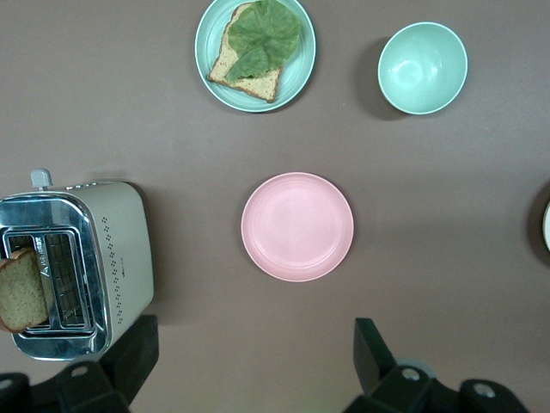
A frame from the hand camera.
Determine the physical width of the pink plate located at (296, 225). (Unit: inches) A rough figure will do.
8 in
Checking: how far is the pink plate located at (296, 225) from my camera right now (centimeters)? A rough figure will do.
61 cm
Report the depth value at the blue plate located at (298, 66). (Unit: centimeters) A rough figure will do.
56 cm
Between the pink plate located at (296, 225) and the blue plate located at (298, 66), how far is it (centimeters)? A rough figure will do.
27 cm
